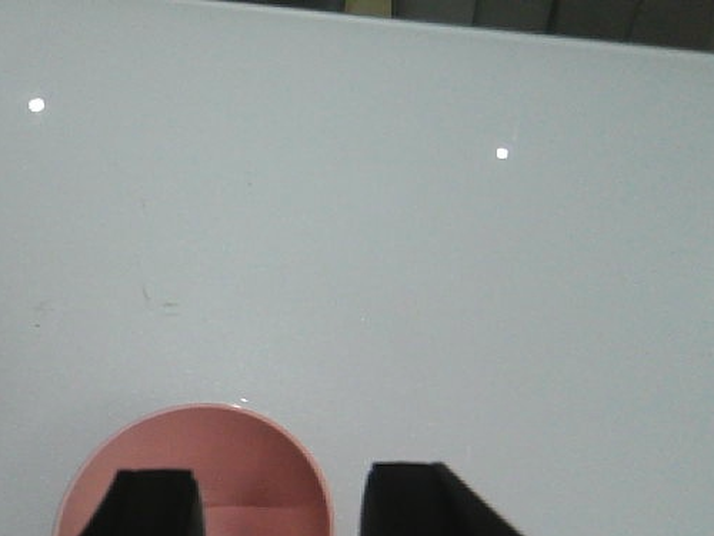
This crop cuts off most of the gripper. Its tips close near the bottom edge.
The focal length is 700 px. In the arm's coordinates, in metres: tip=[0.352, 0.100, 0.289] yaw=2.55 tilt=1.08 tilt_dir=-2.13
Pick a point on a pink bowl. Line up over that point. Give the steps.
Pink bowl: pixel (266, 503)
Going straight down, the gripper lands: below the picture
Gap right in the picture ≈ -0.023 m
Gap up in the picture ≈ 0.124 m
Picture right, in the arm's axes = (cos(yaw), sin(yaw)) = (cos(2.55), sin(2.55)) = (-0.830, 0.558)
Picture up, in the arm's axes = (-sin(yaw), cos(yaw)) = (-0.558, -0.830)
Move = gap right * picture right + gap up * picture up = -0.023 * (-0.830, 0.558) + 0.124 * (-0.558, -0.830) = (-0.050, -0.116) m
Goal = tip + move = (0.352, 0.100) + (-0.050, -0.116) = (0.302, -0.016) m
Distance to move = sqrt((-0.050)^2 + (-0.116)^2) = 0.126 m
Lined up before the move (within 0.02 m)? 0.126 >= 0.02, so no
